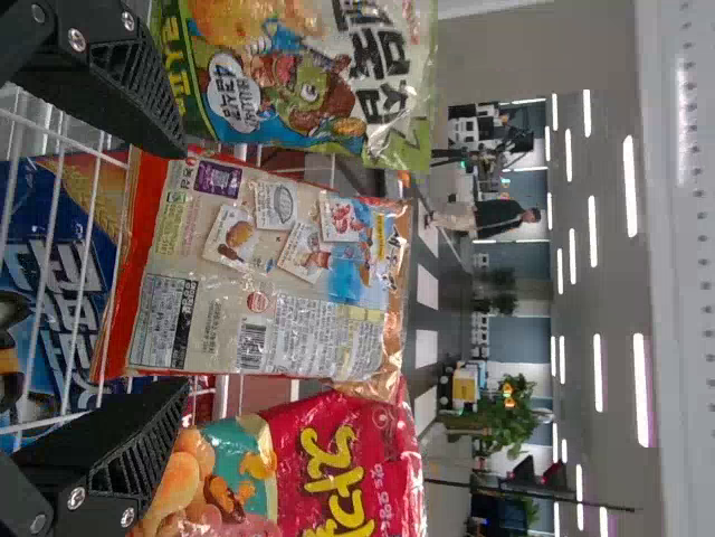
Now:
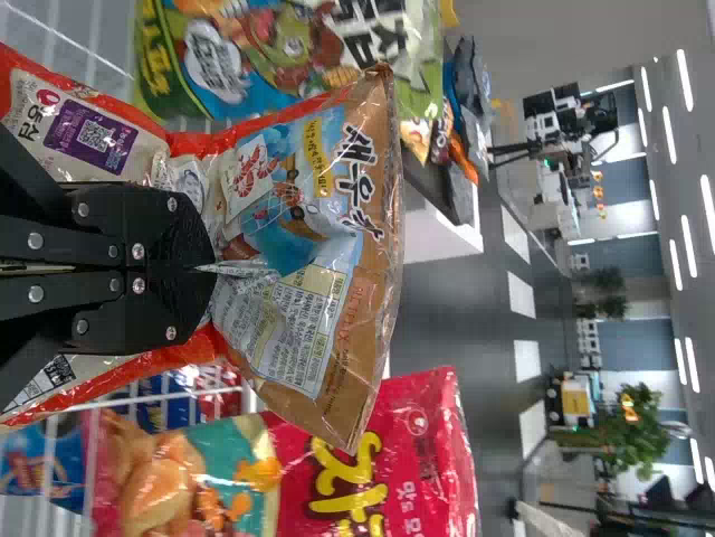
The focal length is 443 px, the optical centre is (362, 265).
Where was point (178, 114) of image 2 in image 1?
[196, 138]
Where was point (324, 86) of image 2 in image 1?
[332, 132]
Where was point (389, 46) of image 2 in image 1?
[392, 104]
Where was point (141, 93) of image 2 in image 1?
hidden
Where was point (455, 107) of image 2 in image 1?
hidden
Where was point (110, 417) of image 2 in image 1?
hidden
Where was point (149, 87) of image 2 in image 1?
hidden
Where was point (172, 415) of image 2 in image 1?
hidden
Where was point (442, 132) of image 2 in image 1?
hidden
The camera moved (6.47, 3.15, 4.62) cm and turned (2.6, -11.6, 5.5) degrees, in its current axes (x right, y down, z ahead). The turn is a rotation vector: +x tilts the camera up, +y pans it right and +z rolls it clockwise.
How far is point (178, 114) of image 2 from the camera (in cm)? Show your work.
Same point in image 1: (196, 138)
Lens distortion: small
With the camera's turn undone = (196, 138) rotated by (-2.6, 11.6, -5.5) degrees = (284, 177)
Shift in x = 284 - 178 = 106 px
Pixels from centre = 284 - 362 = -78 px
Depth = (focal length * move right - pixels from centre * move ahead) / shift = (443 * 6.47 - (-78) * 4.62) / 106 = (2866.21 - (-360.36)) / 106 = 3226.57 / 106 = 30.4 cm
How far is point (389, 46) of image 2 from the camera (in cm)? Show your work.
Same point in image 1: (392, 104)
Lens distortion: small
With the camera's turn undone = (392, 104) rotated by (-2.6, 11.6, -5.5) degrees = (468, 115)
Shift in x = 468 - 389 = 79 px
Pixels from centre = 468 - 362 = 106 px
Depth = (focal length * move right - pixels from centre * move ahead) / shift = (443 * 6.47 - 106 * 4.62) / 79 = (2866.21 - 489.72) / 79 = 2376.49 / 79 = 30.1 cm
